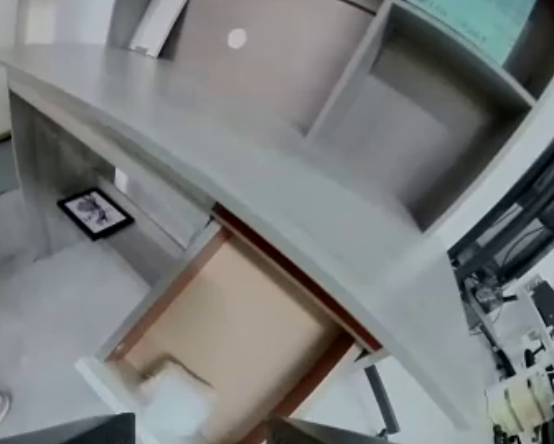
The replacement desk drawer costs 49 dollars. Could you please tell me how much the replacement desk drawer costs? The replacement desk drawer costs 49 dollars.
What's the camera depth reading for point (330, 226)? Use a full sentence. Seen from the camera, point (330, 226) lies at a depth of 0.228 m.
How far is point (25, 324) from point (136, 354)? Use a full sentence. Measured in 3D, the distance from point (25, 324) to point (136, 354) is 0.673 m.
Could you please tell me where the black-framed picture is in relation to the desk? Under the desktop
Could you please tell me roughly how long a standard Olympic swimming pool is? 50 metres
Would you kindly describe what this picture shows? A tilted view shows a grey desk with an open, wood-toned drawer holding a blurry white object, shelving above the desktop, and a black-framed picture below it.
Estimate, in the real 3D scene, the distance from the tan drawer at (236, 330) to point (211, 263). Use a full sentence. A string stretched from the tan drawer at (236, 330) to point (211, 263) would measure 0.085 m.
